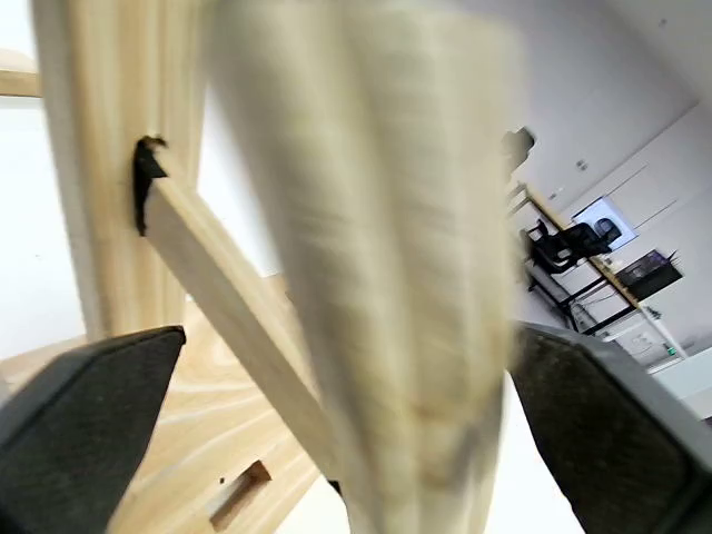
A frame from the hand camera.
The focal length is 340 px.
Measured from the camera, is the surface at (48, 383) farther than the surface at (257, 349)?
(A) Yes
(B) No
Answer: B
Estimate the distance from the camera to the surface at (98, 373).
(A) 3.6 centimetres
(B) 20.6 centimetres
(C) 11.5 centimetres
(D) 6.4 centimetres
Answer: D
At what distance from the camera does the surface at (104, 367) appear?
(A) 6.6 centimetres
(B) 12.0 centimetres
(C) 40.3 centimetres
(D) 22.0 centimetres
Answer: A
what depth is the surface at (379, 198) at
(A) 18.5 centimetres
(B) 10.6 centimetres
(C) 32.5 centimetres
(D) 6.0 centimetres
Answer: D
